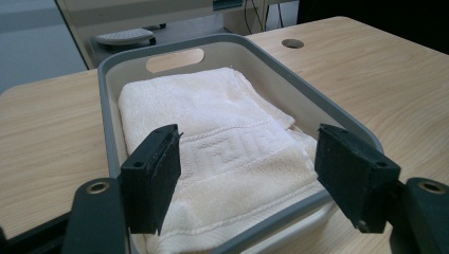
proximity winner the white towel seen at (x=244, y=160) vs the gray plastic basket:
The white towel.
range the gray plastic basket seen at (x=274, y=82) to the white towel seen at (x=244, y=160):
12 centimetres.
